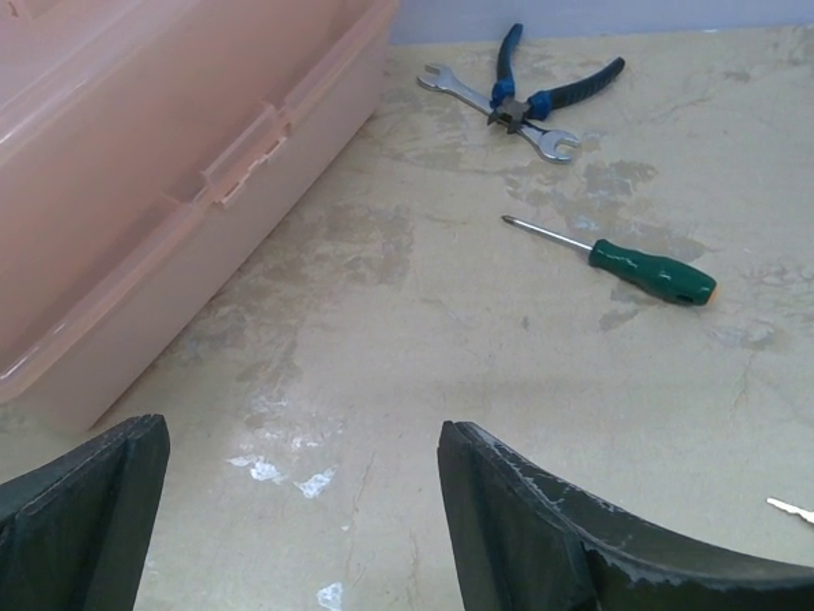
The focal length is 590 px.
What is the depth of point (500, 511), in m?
0.10
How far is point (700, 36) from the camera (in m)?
0.57
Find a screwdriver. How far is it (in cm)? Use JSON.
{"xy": [660, 275], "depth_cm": 41.9}
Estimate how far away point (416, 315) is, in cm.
44.6
